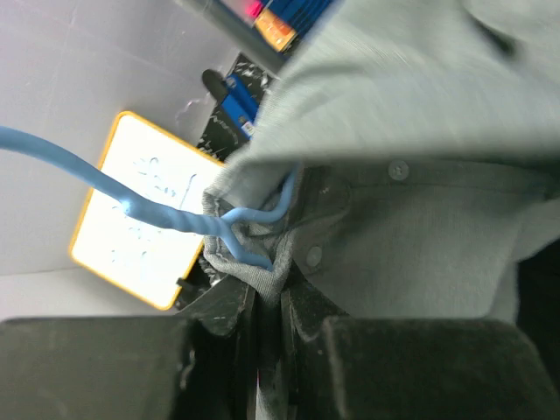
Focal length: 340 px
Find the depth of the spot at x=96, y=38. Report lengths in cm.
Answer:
45.4 cm
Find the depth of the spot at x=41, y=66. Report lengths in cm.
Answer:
43.3 cm
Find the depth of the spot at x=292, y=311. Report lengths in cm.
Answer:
8.1 cm
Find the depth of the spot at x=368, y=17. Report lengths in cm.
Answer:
14.7 cm
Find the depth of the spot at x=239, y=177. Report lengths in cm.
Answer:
11.2 cm
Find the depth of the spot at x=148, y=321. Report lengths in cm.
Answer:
3.4 cm
